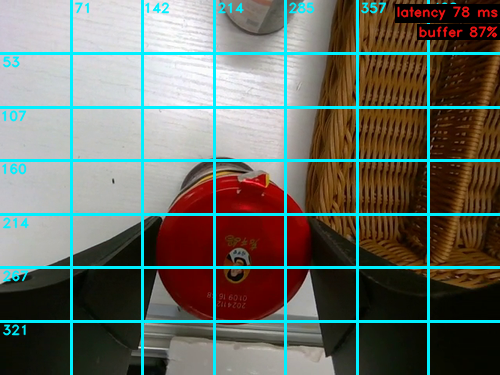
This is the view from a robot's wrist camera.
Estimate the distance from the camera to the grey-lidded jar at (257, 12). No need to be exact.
194 millimeters
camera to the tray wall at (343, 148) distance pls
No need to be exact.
202 millimeters
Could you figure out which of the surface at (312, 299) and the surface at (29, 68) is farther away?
the surface at (312, 299)
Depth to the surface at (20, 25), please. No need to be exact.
220 millimeters
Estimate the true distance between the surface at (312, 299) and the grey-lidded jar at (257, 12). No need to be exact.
240 millimeters
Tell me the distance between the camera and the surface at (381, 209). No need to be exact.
270 millimeters
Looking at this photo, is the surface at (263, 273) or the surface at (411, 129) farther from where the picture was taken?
the surface at (411, 129)
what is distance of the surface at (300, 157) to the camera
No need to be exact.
260 millimeters
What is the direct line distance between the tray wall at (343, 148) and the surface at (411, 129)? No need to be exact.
101 millimeters
